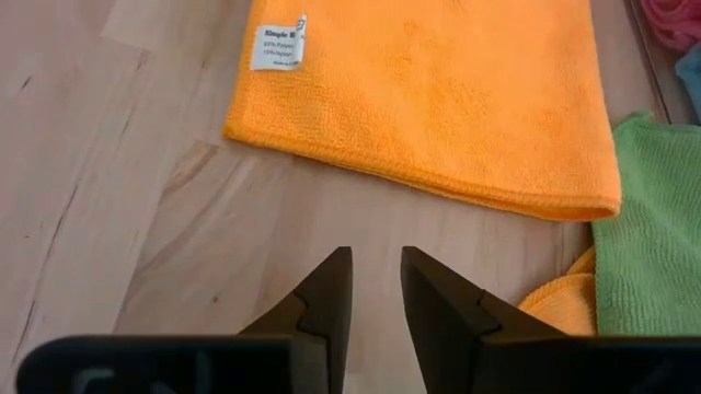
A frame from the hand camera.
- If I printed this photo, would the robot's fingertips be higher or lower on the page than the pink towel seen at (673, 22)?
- The robot's fingertips are lower in the photo.
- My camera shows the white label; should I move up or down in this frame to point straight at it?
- Go up.
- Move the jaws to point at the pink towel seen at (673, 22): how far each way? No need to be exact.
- Move the gripper 0.20 m to the right and 0.08 m up.
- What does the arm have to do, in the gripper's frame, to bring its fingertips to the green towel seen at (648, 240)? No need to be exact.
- The fingertips will meet the green towel seen at (648, 240) after a gripper-frame move of 0.13 m to the right, 0.02 m down and 0.06 m forward.
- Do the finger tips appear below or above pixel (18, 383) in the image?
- In the image, the finger tips are above pixel (18, 383).
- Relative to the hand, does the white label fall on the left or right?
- Pretty sure it's left.
